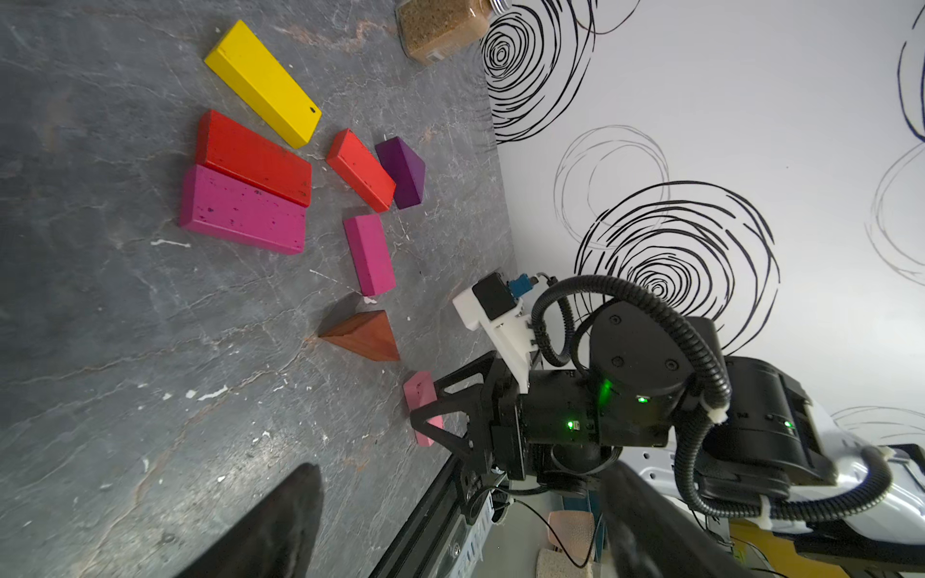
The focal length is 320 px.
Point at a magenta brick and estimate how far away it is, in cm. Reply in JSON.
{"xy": [226, 209], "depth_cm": 16.9}
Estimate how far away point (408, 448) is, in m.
0.299
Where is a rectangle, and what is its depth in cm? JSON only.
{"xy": [239, 59], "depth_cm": 18.3}
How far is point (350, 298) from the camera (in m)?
0.256
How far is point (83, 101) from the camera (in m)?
0.137
